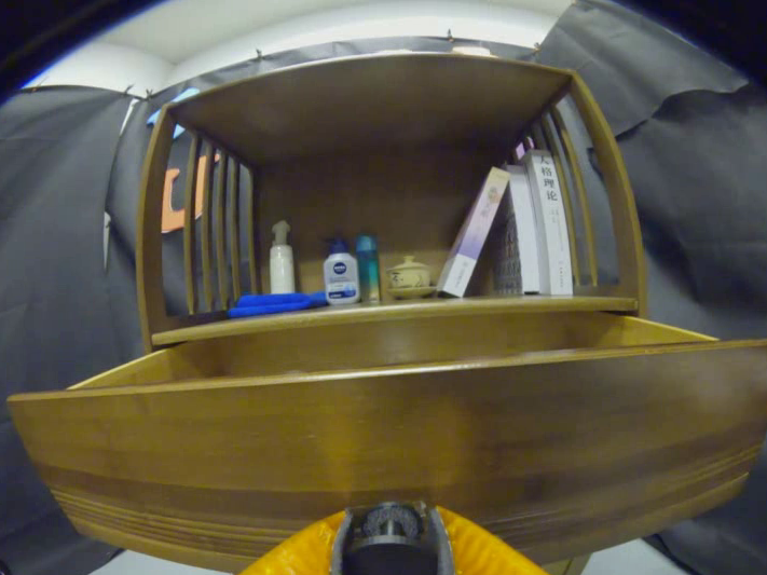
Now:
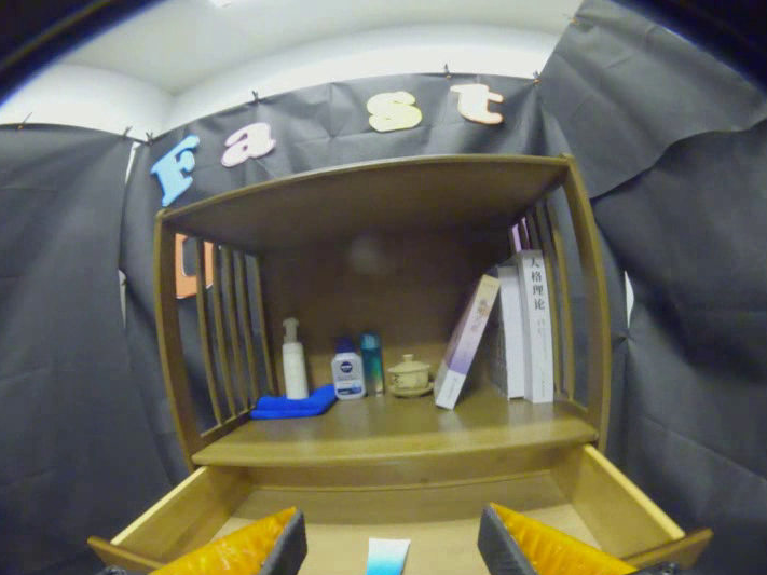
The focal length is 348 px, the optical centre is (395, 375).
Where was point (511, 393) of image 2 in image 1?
[525, 287]
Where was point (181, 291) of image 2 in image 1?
[167, 224]
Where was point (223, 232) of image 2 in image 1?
[222, 130]
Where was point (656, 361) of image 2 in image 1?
[661, 301]
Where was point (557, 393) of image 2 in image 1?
[576, 284]
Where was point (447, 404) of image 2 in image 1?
[454, 291]
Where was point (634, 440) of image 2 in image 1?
hidden
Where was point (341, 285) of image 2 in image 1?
[338, 194]
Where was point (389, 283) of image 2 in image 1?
[389, 192]
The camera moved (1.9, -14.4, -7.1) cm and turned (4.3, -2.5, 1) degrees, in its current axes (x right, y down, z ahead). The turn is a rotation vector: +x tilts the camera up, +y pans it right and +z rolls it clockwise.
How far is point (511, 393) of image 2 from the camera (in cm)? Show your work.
In image 1: (525, 287)
Lens distortion: too large to triangulate
Estimated depth ≈ 53.5 cm
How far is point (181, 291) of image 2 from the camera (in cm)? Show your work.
In image 1: (167, 224)
Lens distortion: too large to triangulate
Estimated depth ≈ 99.1 cm
